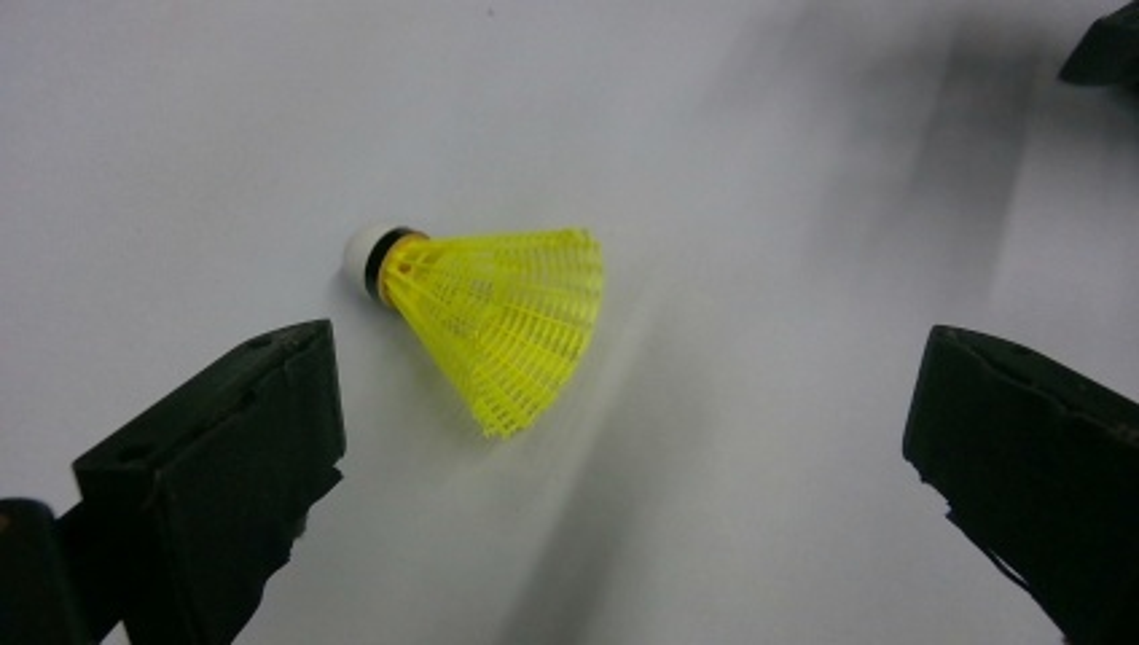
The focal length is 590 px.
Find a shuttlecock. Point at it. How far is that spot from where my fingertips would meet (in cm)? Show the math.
Where the fingertips would meet: at (619, 361), depth ≈ 11.4 cm
Shuttlecock: at (527, 329), depth ≈ 19.8 cm
Ahead = object depth - fingertip depth = 19.8 - 11.4 = 8.4 cm
Right of the fingertips ≈ -2.4 cm
Down from the fingertips ≈ -0.5 cm
Distance = √(ahead² + right² + down²) = √(8.4² + (-2.4)² + (-0.5)²) = 8.8 cm
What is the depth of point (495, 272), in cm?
18.0
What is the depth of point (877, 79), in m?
0.262
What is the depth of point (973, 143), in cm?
25.0
